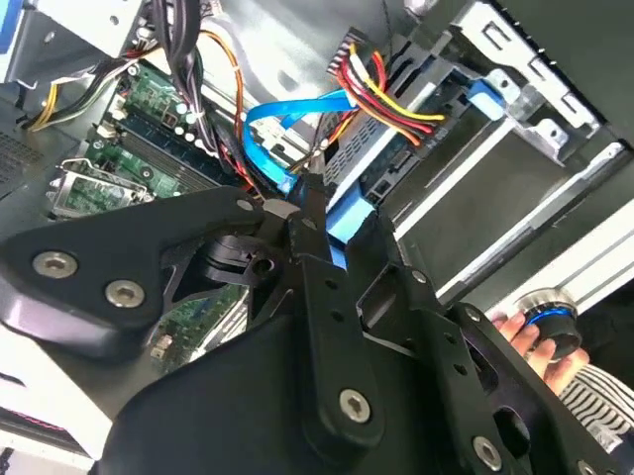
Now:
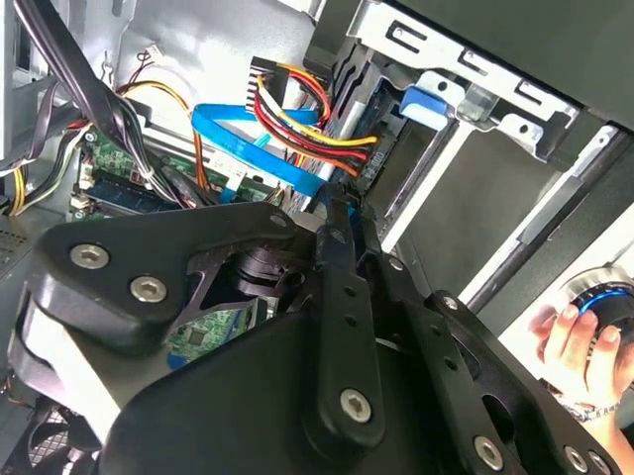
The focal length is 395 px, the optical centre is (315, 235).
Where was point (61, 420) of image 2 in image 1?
hidden
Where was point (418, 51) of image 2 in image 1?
[501, 50]
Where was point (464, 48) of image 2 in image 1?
[535, 56]
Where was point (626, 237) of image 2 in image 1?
[576, 265]
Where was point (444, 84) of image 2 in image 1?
[505, 83]
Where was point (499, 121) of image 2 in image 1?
[536, 123]
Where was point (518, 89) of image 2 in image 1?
[563, 98]
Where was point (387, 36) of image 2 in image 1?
[482, 31]
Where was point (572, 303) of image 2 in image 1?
[522, 314]
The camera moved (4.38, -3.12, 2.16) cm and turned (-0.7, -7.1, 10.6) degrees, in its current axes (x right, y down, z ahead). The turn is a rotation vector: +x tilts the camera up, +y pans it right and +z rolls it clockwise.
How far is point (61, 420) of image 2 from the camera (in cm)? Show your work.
Match in image 1: hidden, so can't triangulate
Estimated depth ≈ 32.8 cm
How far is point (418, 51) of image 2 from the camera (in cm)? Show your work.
Match in image 1: (501, 50)
Lens distortion: small
Without the rotation = (501, 50) rotated by (0.7, 7.1, -10.6) degrees = (524, -6)
Parallax in x = 524 - 418 = 106 px
Pixels from centre = 524 - 315 = 209 px
Depth = (focal length * move right - pixels from centre * move ahead) / parallax = (395 * 4.38 - 209 * 2.16) / 106 = (1730.1 - 451.44) / 106 = 1278.66 / 106 = 12.1 cm
